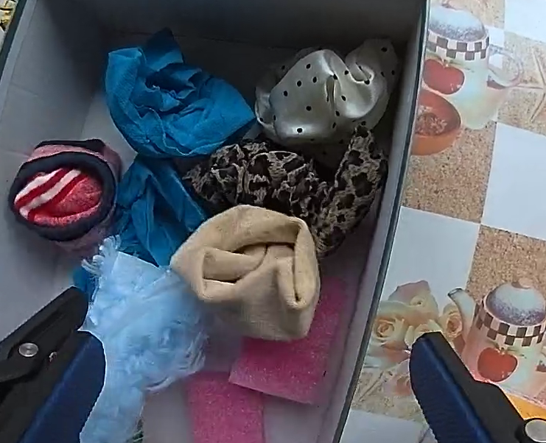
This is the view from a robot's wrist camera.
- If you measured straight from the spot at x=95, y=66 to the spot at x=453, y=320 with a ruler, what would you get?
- 28.4 centimetres.
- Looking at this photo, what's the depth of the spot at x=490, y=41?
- 24.8 centimetres.
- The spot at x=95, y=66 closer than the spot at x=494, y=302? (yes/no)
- No.
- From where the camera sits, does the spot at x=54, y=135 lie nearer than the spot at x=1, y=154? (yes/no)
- No.
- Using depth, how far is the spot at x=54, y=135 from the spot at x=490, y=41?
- 28.2 centimetres.
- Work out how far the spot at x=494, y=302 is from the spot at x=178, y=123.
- 20.6 centimetres.
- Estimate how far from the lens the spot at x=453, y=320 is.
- 24.9 centimetres.
